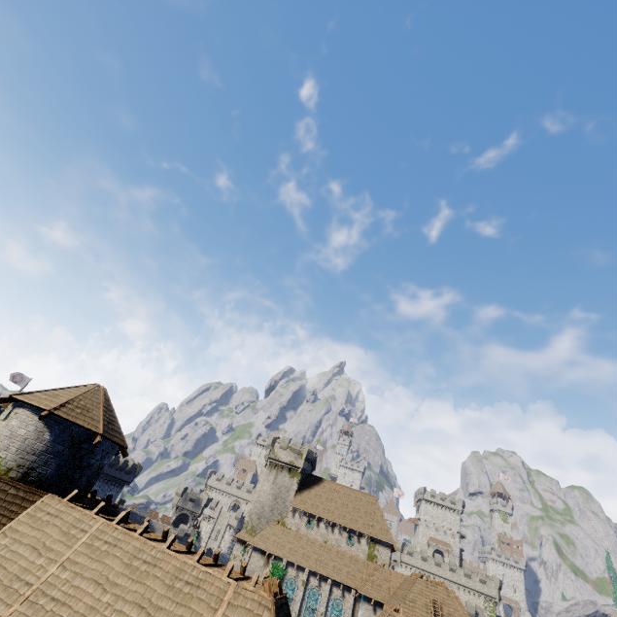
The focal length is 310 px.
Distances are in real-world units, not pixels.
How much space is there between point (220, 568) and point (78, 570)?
205 inches

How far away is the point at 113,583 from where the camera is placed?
10513 mm

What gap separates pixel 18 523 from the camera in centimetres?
1205

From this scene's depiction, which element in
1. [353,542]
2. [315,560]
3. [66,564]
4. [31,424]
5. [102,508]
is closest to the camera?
[66,564]

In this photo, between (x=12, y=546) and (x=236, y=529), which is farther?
(x=236, y=529)

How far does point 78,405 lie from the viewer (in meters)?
15.6

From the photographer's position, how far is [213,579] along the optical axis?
10.9 m

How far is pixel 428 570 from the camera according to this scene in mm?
68188

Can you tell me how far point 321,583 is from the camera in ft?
127

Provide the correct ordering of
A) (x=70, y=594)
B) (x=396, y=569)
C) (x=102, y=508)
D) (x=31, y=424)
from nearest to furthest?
1. (x=70, y=594)
2. (x=102, y=508)
3. (x=31, y=424)
4. (x=396, y=569)

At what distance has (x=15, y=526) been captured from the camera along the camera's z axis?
11922 mm

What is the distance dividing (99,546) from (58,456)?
4875 millimetres

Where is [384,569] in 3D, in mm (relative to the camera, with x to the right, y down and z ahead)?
(9221, 31932, 37680)

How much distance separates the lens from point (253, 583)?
11.0 metres

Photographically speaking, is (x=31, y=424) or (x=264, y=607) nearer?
(x=264, y=607)

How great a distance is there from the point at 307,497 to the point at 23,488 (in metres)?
42.9

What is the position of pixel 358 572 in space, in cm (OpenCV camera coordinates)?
(630, 3373, 3936)

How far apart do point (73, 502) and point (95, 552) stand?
3.45 meters

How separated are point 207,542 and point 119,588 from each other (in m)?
76.6

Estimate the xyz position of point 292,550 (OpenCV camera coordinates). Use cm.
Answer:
(-207, 3228, 4116)

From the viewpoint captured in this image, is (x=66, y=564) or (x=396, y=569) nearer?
(x=66, y=564)

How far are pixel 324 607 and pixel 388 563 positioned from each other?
33.2ft

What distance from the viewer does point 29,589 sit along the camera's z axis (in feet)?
33.3
